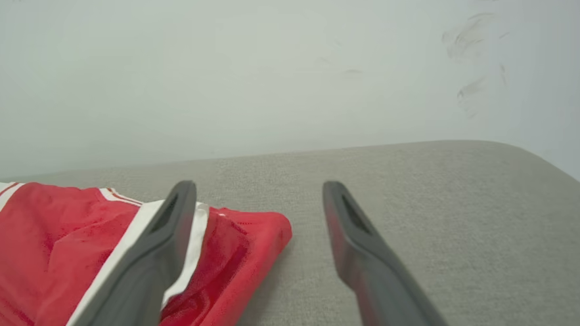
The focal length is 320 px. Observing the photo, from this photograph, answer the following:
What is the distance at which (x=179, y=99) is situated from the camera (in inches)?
22.73

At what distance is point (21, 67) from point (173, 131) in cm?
29.6

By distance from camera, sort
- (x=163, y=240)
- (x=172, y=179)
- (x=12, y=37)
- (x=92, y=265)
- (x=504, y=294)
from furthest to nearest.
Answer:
(x=12, y=37) > (x=172, y=179) > (x=504, y=294) > (x=92, y=265) > (x=163, y=240)

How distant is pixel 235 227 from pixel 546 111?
2.205 ft

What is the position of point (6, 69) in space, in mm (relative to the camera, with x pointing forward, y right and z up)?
(529, -517, 173)

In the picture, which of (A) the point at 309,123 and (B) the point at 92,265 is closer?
(B) the point at 92,265

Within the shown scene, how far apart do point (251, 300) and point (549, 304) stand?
20.5 centimetres

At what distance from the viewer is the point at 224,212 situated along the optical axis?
28.2cm

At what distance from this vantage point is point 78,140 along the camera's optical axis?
0.598 m

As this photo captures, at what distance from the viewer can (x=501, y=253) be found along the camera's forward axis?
27.1 centimetres

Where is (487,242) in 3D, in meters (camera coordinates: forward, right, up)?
(0.282, 0.165, -0.067)

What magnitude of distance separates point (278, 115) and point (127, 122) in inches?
11.43

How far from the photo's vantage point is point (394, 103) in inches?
24.00

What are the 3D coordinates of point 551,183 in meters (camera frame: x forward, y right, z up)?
(0.365, 0.281, -0.022)

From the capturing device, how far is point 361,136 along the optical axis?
634 mm

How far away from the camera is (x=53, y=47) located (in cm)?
52.0

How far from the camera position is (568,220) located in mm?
307

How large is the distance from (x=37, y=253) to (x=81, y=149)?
18.07 inches

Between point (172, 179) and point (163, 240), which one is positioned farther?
point (172, 179)

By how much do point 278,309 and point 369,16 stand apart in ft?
1.596

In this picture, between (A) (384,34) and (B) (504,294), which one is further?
(A) (384,34)

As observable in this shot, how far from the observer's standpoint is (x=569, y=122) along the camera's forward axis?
0.651 m

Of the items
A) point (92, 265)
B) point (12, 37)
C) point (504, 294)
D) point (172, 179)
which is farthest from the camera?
point (12, 37)
